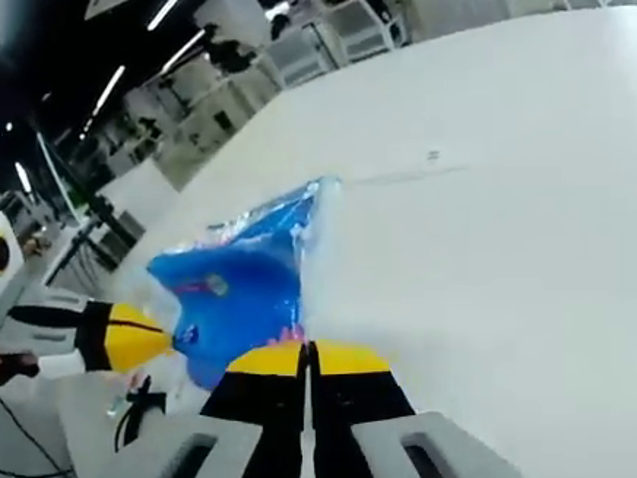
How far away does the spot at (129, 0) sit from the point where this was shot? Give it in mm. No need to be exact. 2589 millimeters
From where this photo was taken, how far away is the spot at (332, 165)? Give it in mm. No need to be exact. 466 millimeters
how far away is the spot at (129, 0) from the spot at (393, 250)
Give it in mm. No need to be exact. 4634 millimeters
